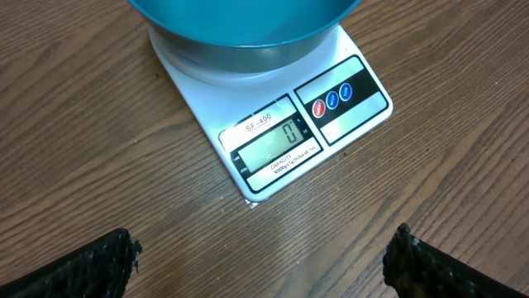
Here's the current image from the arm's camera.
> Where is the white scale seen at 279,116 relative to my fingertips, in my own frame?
The fingertips will meet the white scale seen at 279,116 after a gripper-frame move of 0.5 inches right, 0.0 inches up and 5.4 inches forward.
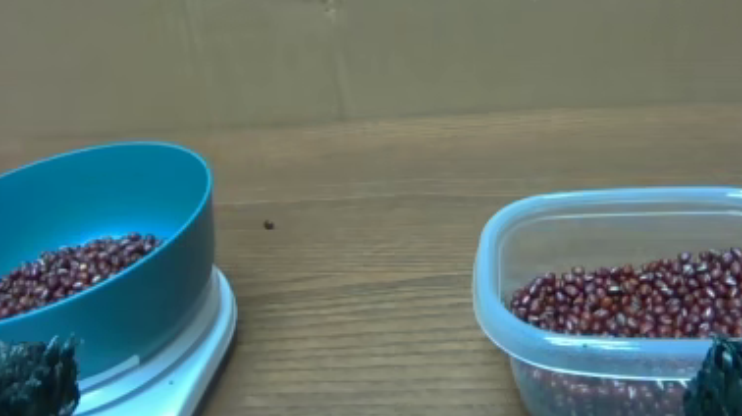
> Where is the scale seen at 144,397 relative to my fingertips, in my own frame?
The fingertips will meet the scale seen at 144,397 after a gripper-frame move of 4.8 inches left, 6.9 inches down and 6.3 inches forward.
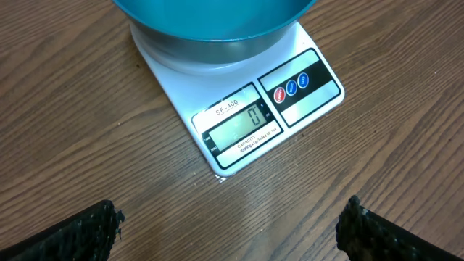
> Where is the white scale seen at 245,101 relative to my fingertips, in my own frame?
The fingertips will meet the white scale seen at 245,101 after a gripper-frame move of 0.5 inches right, 0.0 inches up and 5.4 inches forward.
